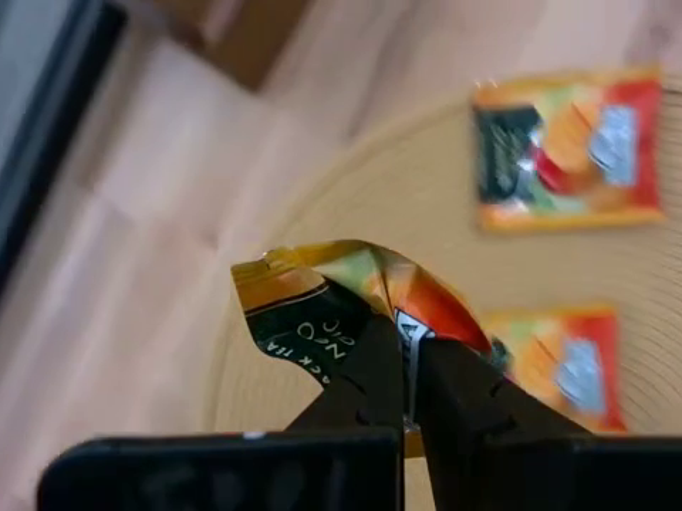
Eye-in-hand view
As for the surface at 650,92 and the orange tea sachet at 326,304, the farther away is the surface at 650,92.
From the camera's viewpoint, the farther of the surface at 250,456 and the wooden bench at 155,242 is the wooden bench at 155,242.
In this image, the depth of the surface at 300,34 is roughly 232 mm.
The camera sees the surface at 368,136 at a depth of 226 mm.
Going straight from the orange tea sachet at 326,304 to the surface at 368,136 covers 141 mm.
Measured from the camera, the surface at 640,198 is 189 mm away.
